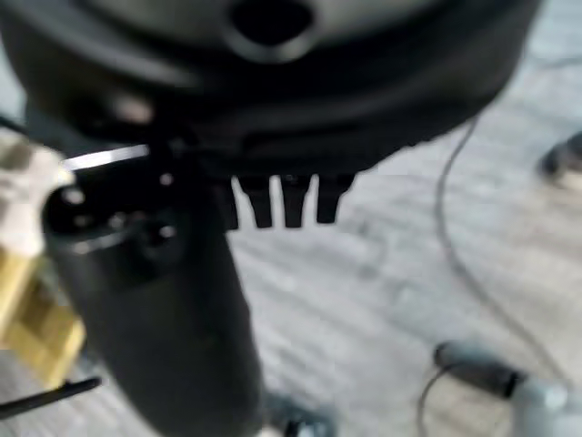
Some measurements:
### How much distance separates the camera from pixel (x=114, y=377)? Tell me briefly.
Roughly 2.4in from the viewpoint.

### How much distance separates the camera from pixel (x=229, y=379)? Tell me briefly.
Roughly 2.8in from the viewpoint.

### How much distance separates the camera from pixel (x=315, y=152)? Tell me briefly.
Roughly 2.4in from the viewpoint.

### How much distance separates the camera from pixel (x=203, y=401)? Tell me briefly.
Roughly 2.7in from the viewpoint.

